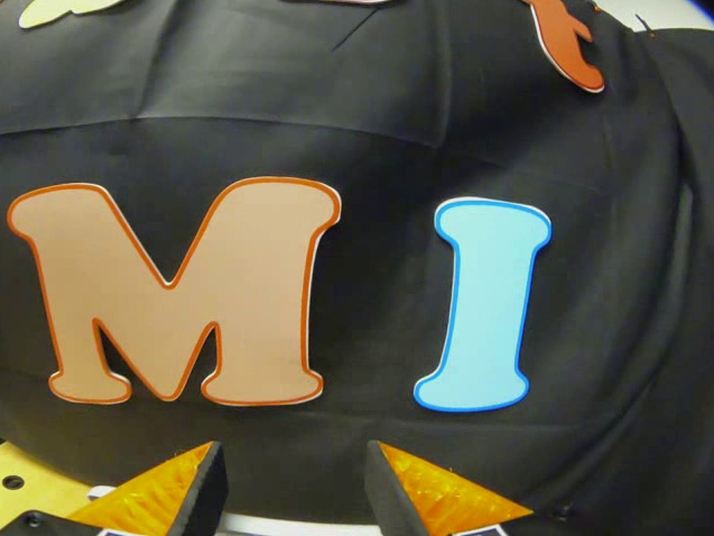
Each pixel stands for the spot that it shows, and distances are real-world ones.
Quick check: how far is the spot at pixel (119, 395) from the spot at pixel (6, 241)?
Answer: Around 0.251m, point to point.
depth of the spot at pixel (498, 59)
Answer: It's about 0.368m away.
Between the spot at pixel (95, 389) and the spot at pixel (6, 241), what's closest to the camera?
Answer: That would be the spot at pixel (6, 241).
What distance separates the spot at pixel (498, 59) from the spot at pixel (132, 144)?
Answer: approx 0.450m
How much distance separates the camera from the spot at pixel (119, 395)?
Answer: About 0.326m.
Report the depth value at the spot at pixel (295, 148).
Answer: 0.324m.
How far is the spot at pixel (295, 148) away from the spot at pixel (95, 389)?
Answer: About 0.380m apart.
